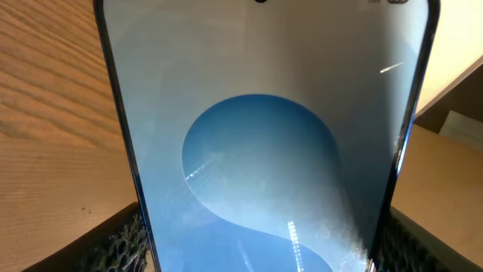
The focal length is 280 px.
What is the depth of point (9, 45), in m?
0.208
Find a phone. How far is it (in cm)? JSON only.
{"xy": [267, 57], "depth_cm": 6.6}
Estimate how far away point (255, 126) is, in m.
0.073
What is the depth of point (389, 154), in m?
0.075
